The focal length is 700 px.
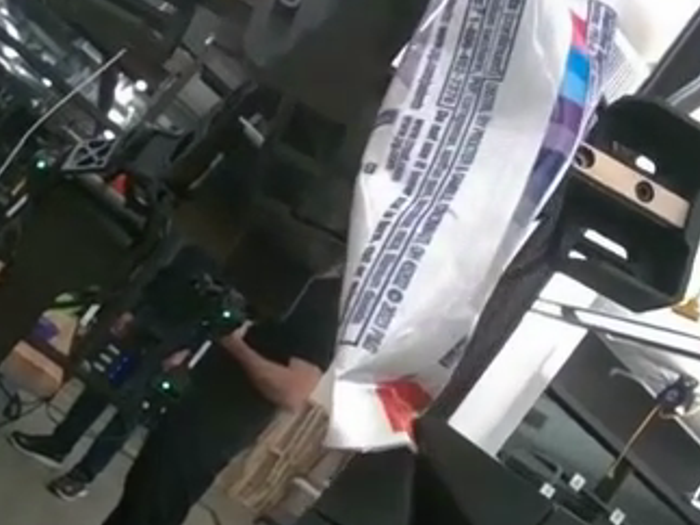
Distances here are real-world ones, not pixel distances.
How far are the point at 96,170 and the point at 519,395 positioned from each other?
423.9cm

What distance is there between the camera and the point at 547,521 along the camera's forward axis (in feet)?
0.223

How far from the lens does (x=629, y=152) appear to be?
219 mm

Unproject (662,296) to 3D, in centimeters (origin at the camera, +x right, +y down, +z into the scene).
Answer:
(9.4, 1.0, 21.1)

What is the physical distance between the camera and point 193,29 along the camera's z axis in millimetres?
197

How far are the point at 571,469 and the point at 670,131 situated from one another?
4759mm

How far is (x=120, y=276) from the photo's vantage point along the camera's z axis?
21.37 inches

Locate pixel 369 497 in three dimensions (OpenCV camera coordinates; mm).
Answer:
(2, 25, 74)

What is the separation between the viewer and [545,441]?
4.530m

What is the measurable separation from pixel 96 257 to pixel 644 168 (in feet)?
1.394

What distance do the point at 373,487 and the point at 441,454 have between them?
0.014 m

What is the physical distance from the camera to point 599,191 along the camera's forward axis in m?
0.215

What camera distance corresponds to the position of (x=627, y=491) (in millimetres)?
4609

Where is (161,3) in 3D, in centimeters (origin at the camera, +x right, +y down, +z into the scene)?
(-5.0, -6.9, 19.2)

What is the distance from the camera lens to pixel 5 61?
3.629 metres

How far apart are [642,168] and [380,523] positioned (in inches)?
7.16

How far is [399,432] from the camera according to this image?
0.096 m
